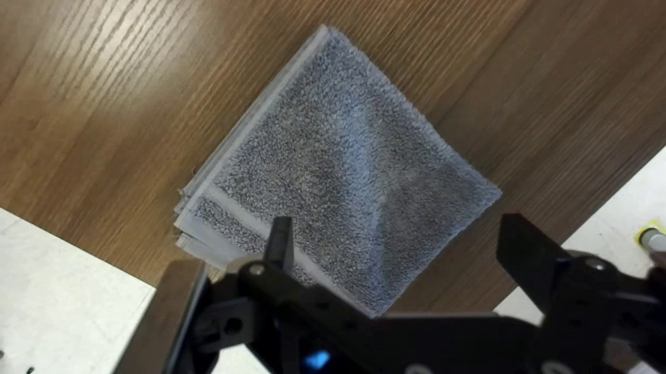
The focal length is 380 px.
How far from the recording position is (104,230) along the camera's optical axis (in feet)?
0.88

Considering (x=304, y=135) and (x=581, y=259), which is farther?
(x=304, y=135)

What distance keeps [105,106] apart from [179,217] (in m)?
0.08

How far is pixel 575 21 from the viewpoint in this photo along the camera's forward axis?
0.24 meters

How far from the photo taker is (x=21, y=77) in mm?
228

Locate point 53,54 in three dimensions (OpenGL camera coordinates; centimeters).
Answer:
(-16.6, 7.9, -22.5)

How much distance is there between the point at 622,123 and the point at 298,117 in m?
0.23

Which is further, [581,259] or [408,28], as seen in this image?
[408,28]

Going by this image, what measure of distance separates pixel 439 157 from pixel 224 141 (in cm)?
14.3

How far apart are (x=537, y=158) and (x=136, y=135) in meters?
0.27

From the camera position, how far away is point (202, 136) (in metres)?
0.25

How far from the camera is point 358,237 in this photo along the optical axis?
272 millimetres

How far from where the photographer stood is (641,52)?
25.0 centimetres

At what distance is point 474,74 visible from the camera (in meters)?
0.25

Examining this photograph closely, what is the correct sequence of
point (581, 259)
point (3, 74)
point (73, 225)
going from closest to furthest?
point (581, 259) → point (3, 74) → point (73, 225)

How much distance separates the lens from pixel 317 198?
257 millimetres

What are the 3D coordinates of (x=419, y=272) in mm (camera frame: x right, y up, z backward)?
(63, -63, -288)

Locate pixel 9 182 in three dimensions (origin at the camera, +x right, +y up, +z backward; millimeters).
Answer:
(-213, 4, -250)

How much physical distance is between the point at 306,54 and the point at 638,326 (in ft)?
0.64

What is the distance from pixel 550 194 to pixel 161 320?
27.9cm

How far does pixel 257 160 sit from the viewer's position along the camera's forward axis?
0.24 m

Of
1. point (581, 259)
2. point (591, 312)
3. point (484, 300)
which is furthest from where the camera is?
point (484, 300)

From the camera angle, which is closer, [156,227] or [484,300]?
[156,227]
